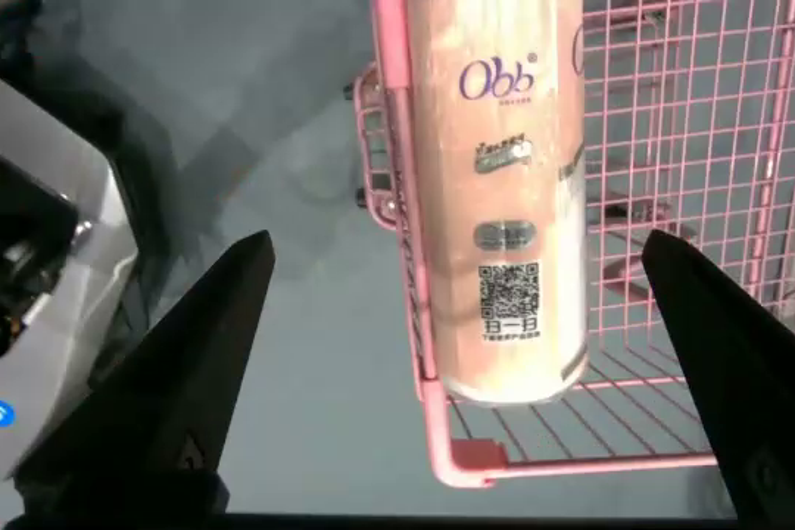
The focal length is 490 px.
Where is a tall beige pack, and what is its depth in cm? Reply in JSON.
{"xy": [496, 49], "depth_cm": 19.7}
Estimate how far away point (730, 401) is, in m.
0.089
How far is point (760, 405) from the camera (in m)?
0.080
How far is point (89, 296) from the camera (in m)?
0.732
